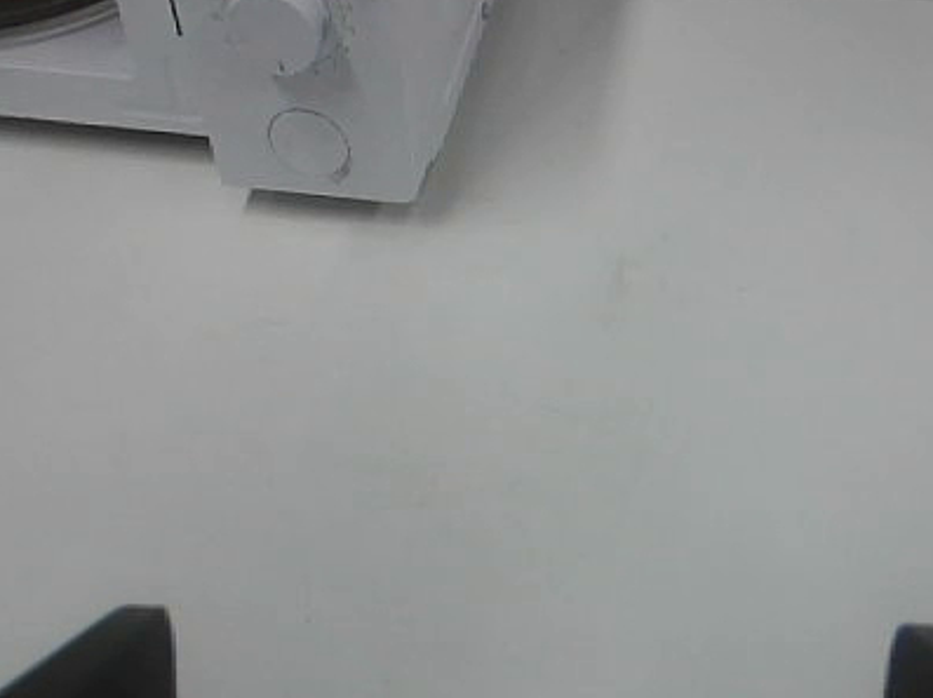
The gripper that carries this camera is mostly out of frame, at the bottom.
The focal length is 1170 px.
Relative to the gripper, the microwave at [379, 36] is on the left.
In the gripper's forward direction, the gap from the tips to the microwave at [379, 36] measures 0.388 m.
